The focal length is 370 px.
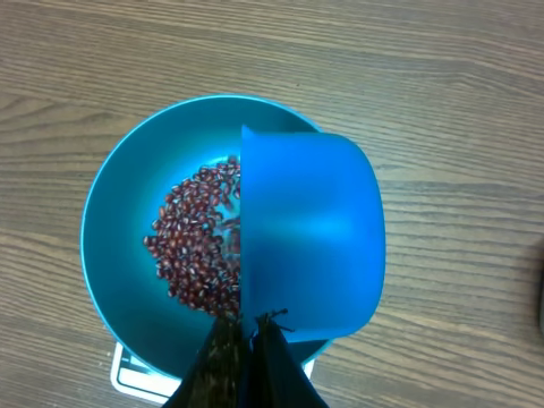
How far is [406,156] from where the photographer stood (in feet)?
1.030

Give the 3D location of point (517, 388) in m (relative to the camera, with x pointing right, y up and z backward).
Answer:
(0.192, -0.144, -0.295)

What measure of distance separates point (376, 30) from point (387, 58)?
1.09 inches

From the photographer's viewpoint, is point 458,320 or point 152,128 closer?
point 152,128

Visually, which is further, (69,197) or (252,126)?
(69,197)

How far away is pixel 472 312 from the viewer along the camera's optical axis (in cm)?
30.1

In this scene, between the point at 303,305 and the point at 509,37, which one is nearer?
the point at 303,305

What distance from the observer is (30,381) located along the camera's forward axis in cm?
29.9

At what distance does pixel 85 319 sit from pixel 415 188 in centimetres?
29.8

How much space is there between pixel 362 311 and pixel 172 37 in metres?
0.307

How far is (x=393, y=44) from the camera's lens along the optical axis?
324 millimetres

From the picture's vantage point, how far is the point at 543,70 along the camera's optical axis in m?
0.320

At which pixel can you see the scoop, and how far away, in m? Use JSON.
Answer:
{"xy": [314, 231], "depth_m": 0.107}

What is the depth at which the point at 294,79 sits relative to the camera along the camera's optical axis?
32.2 cm

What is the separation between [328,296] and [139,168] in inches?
6.92

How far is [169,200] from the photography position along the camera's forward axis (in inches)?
10.51

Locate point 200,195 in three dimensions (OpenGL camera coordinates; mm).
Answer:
(-52, 6, -265)

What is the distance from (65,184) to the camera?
1.032 feet
